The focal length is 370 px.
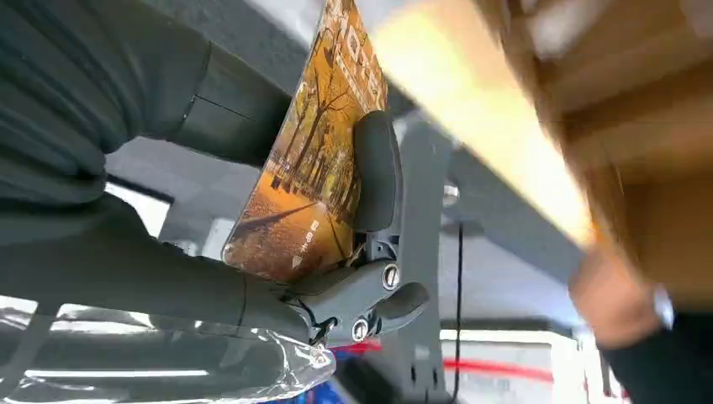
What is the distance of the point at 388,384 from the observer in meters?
1.058

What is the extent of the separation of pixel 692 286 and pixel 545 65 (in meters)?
0.116

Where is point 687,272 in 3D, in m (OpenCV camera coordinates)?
(0.145, 0.030, 0.158)

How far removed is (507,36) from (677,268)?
132 mm

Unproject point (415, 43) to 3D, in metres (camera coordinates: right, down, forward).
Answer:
(0.035, -0.097, 0.217)

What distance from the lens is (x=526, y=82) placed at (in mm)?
129

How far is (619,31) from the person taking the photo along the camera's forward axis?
12.0 cm

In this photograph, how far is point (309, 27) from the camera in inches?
7.45

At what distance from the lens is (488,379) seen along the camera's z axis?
4.930m

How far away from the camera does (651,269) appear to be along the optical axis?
0.168 meters

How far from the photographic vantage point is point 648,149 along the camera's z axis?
6.77 inches

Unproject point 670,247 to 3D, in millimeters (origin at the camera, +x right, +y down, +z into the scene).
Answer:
(144, 20, 166)

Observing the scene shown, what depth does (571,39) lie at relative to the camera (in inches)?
5.16

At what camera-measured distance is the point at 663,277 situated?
0.163 metres
